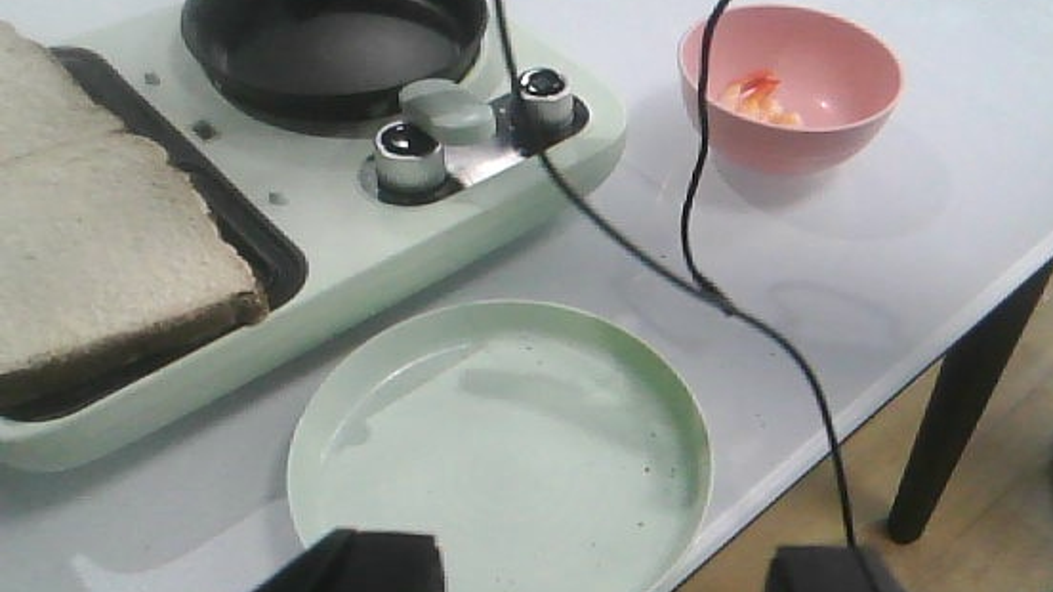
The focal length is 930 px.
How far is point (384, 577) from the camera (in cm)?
10.3
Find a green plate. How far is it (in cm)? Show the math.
Location: (523, 434)
Endpoints: (349, 357), (666, 574)
Span in pixels = sqrt((666 - 349)**2 + (574 - 357)**2) = 384 px
Real span ~ 18.1 cm
Depth = focal length * real span / span in pixels = 930 * 18.1 / 384 = 43.8 cm
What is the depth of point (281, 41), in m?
0.550
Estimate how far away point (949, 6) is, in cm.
72.6
